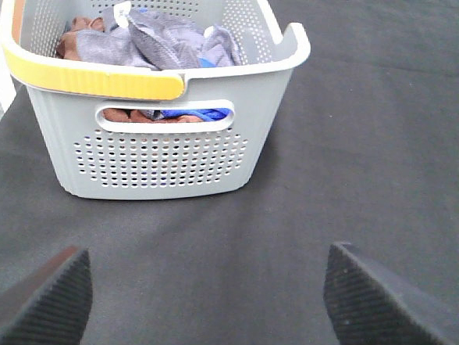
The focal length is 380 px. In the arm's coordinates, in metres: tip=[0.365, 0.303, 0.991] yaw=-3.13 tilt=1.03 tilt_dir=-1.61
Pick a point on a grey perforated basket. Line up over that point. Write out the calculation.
Grey perforated basket: at (171, 156)
Going straight down, the gripper lands: below the picture
Error right in the picture ≈ -0.016 m
Error up in the picture ≈ 0.197 m
Picture right, in the arm's axes = (cos(yaw), sin(yaw)) = (cos(-3.13), sin(-3.13)) = (-1.000, -0.012)
Picture up, in the arm's axes = (-sin(yaw), cos(yaw)) = (0.012, -1.000)
Move = error right × picture right + error up × picture up = -0.016 × (-1.000, -0.012) + 0.197 × (0.012, -1.000) = (0.018, -0.197) m
New position = tip + move = (0.365, 0.303) + (0.018, -0.197) = (0.383, 0.106) m
Length of the move = √(0.018² + (-0.197)²) = 0.198 m
Lined up before moving (within 0.02 m)? 0.198 ≥ 0.02, so no
